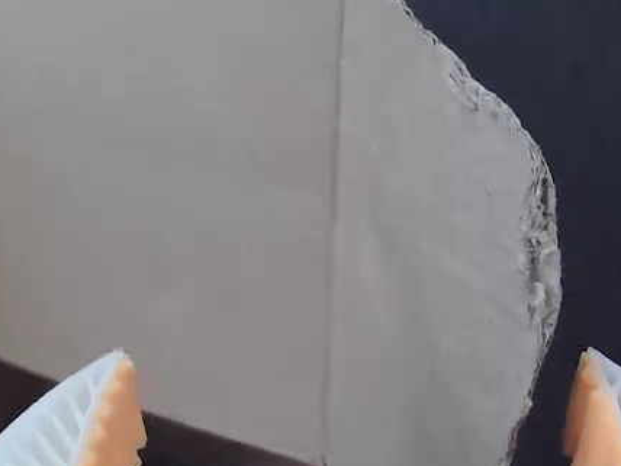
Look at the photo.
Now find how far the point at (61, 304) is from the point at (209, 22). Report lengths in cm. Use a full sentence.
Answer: The direct distance between the point at (209, 22) and the point at (61, 304) works out to 9.0 cm.
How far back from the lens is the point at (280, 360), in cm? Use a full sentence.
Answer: From the lens, the point at (280, 360) is about 18.9 cm away.
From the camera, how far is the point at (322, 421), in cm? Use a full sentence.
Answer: In this image, the depth of the point at (322, 421) is roughly 19.0 cm.
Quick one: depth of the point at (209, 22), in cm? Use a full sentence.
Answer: Seen from the camera, the point at (209, 22) lies at a depth of 17.4 cm.
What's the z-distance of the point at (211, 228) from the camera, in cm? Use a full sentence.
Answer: Along the camera's viewing axis, the point at (211, 228) is 18.8 cm out.
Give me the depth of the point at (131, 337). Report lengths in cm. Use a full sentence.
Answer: Along the camera's viewing axis, the point at (131, 337) is 20.6 cm out.
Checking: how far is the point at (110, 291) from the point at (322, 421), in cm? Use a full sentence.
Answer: The straight-line distance between the point at (110, 291) and the point at (322, 421) is 6.5 cm.
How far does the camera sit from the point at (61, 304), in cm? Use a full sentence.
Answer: Judging by eye, the point at (61, 304) is 21.3 cm from the camera.
